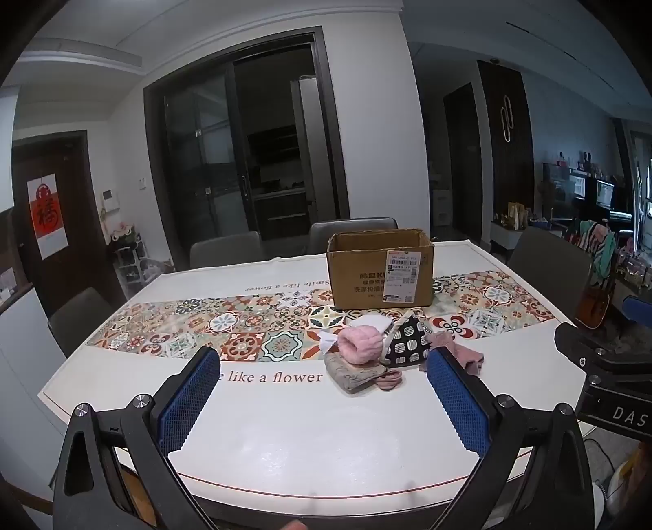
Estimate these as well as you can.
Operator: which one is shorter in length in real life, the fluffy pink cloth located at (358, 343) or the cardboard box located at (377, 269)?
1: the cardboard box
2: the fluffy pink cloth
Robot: 2
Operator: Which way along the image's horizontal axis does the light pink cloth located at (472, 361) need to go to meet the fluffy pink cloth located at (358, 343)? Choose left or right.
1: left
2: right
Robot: 1
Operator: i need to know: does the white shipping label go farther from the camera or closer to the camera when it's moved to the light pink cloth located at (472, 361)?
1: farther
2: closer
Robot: 2
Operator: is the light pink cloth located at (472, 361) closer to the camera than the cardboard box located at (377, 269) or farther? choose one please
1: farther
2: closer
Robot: 2
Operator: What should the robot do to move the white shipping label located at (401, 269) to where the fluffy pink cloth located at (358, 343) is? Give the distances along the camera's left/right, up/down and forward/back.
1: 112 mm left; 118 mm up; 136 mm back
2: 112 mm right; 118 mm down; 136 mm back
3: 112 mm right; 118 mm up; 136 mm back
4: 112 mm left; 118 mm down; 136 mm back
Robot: 4
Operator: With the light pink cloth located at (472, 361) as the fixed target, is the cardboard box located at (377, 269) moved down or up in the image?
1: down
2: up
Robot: 1
